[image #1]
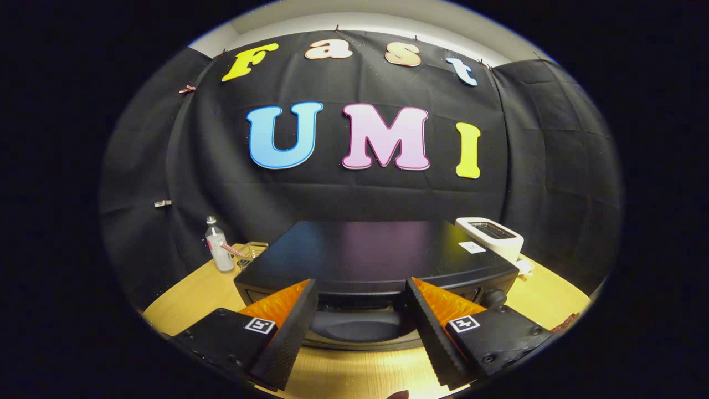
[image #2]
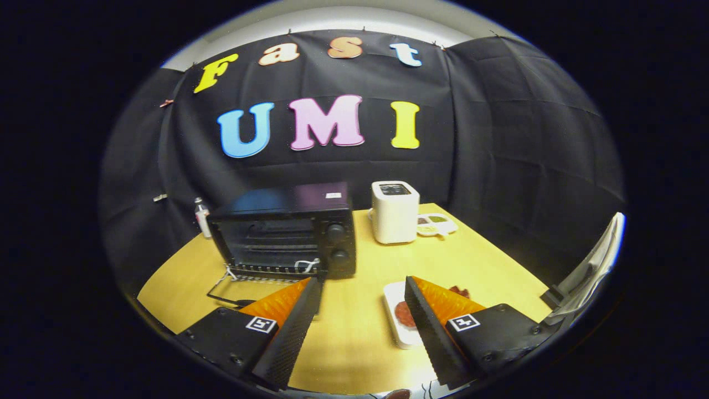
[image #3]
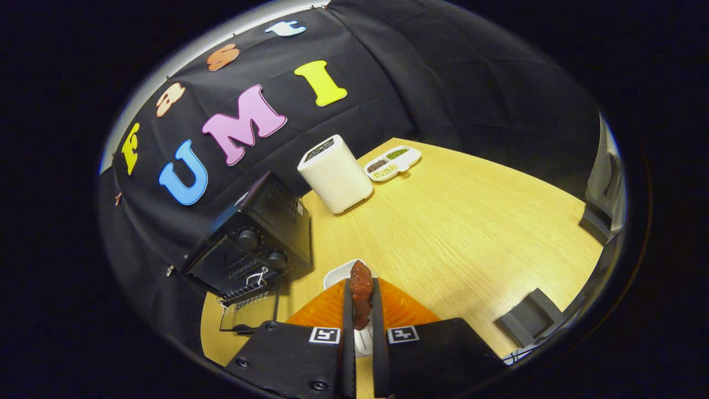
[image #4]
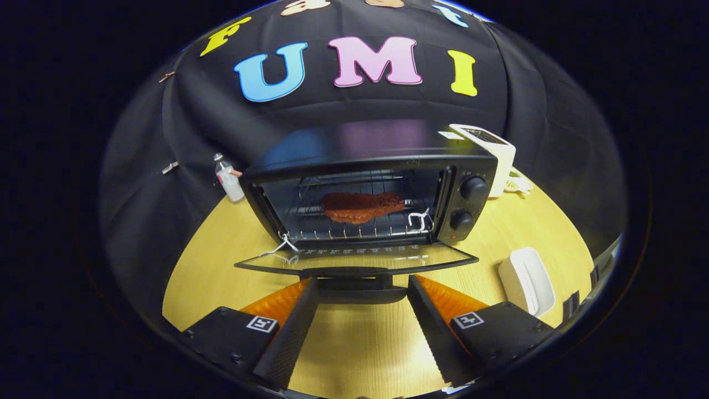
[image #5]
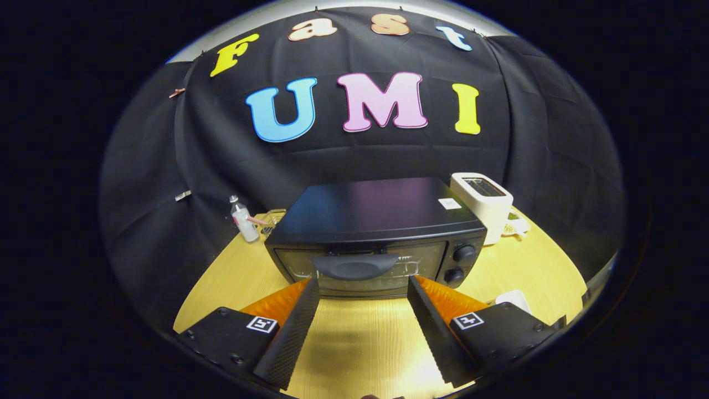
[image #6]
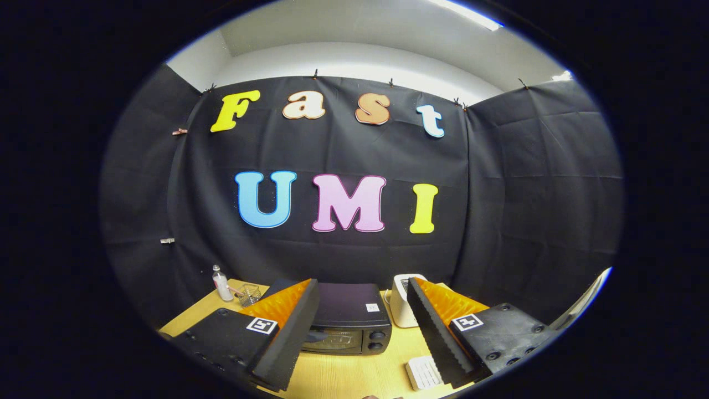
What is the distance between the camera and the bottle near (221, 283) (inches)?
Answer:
18.7
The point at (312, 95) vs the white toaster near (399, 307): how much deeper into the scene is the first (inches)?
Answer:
14.4
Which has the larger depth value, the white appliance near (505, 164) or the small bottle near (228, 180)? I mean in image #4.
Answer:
small bottle
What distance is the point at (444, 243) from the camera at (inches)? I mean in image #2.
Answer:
18.6
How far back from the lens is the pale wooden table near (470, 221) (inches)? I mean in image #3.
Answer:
8.9
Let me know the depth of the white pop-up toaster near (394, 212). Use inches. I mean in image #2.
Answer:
18.5
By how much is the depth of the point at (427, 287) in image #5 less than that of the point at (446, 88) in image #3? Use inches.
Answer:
17.9
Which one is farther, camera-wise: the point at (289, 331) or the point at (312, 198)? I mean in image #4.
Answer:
point at (312, 198)
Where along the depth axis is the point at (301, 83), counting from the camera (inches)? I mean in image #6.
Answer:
32.7
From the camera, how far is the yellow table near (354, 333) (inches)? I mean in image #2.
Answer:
9.1
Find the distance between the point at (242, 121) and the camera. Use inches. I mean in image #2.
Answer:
26.7
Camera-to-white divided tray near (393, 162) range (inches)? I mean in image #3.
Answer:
18.6
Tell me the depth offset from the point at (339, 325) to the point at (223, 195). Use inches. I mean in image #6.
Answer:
17.4
